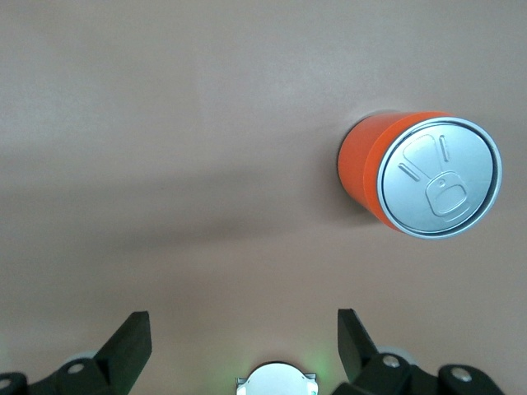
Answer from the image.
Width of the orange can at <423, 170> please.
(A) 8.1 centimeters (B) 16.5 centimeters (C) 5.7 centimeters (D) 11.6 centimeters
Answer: B
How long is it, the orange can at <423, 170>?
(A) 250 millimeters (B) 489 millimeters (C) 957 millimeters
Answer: A
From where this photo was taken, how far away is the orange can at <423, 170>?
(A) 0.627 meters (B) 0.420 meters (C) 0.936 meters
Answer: B
